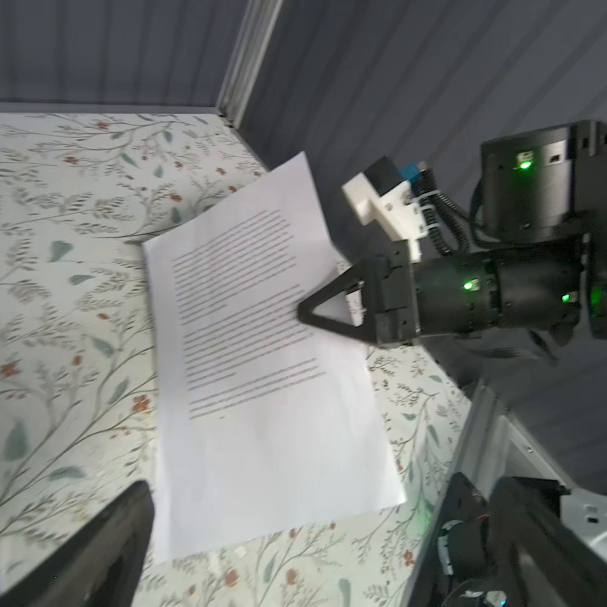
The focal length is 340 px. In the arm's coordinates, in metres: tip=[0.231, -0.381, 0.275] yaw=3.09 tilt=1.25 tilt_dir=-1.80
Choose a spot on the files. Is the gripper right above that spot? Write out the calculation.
Files: at (255, 341)
Where the gripper would land: (155, 590)
Offset right in the picture: about 0.021 m
Offset up in the picture: about 0.160 m
Picture right, in the arm's axes = (cos(yaw), sin(yaw)) = (cos(3.09), sin(3.09)) = (-0.999, 0.052)
Picture up, in the arm's axes = (-sin(yaw), cos(yaw)) = (-0.052, -0.999)
Move = offset right * picture right + offset up * picture up = 0.021 * (-0.999, 0.052) + 0.160 * (-0.052, -0.999) = (-0.029, -0.159) m
New position = tip + move = (0.231, -0.381) + (-0.029, -0.159) = (0.202, -0.540) m
Distance to move = sqrt((-0.029)^2 + (-0.159)^2) = 0.162 m
Lined up (within 0.02 m)? 0.162 >= 0.02, so no
